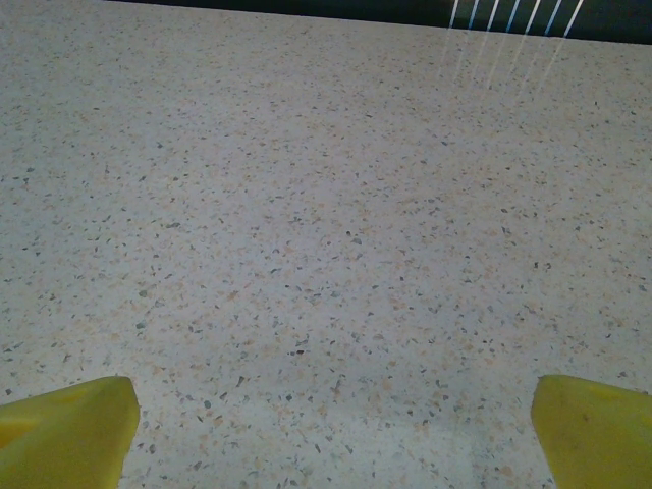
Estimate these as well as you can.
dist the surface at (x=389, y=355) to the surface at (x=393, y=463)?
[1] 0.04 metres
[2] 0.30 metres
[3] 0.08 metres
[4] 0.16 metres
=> 1
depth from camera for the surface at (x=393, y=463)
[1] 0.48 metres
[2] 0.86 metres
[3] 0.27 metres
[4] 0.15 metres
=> 4
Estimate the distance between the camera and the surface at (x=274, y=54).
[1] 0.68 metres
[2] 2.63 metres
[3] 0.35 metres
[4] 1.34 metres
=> 3
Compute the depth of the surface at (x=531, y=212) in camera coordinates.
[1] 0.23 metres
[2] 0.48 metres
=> 1
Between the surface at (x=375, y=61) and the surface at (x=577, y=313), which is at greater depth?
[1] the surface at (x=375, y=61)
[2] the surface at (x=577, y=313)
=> 1
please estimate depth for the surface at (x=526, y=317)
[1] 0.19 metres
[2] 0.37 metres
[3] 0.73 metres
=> 1
